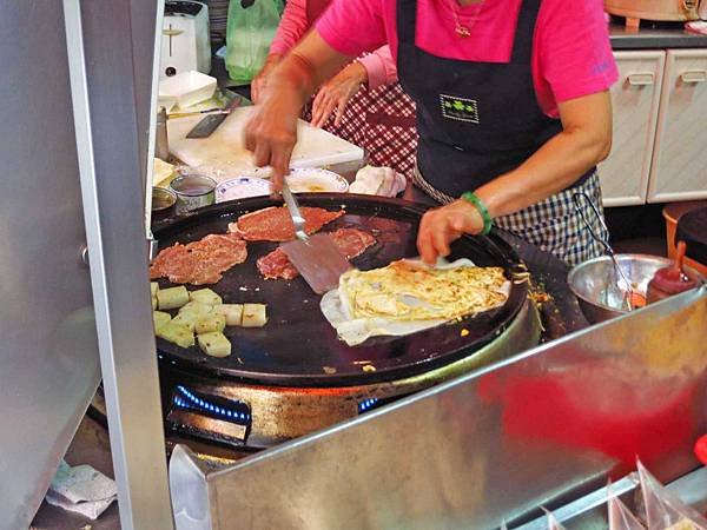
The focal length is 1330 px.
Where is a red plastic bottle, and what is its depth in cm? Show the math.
Position in the image: (671, 279)
Opposite edges: (651, 303), (686, 246)
Span in the image = sqrt((686 - 651)^2 + (303 - 246)^2) = 67 px
True span ≈ 9.9 cm
Distance from the camera = focal length * true span / span in the image = 1330 * 9.9 / 67 = 196.5 cm
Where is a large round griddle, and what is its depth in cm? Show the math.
Position in the image: (302, 313)
Opposite edges: (160, 285), (524, 299)
Span in the image = sqrt((524 - 160)^2 + (299 - 285)^2) = 364 px
True span ≈ 56.9 cm
Distance from the camera = focal length * true span / span in the image = 1330 * 56.9 / 364 = 207.9 cm
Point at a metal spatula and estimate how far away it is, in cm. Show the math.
Position in the image: (312, 252)
Opposite edges: (283, 183), (332, 287)
Span in the image = sqrt((332 - 283)^2 + (287 - 183)^2) = 115 px
True span ≈ 19.8 cm
Distance from the camera = focal length * true span / span in the image = 1330 * 19.8 / 115 = 229.0 cm
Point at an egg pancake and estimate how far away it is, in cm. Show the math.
Position in the image: (422, 291)
Opposite edges: (339, 293), (503, 289)
Span in the image = sqrt((503 - 339)^2 + (293 - 289)^2) = 164 px
True span ≈ 26.7 cm
Distance from the camera = focal length * true span / span in the image = 1330 * 26.7 / 164 = 216.5 cm
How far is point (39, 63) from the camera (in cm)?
131.3
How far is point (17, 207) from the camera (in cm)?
132.0
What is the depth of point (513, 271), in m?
2.218
